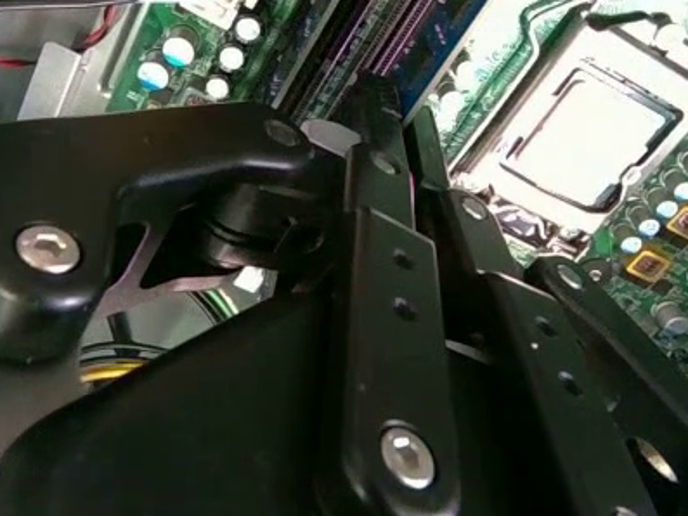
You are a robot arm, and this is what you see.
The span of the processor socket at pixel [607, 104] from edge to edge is 5.5 centimeters.
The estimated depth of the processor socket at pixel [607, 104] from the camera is 18.0 centimeters.
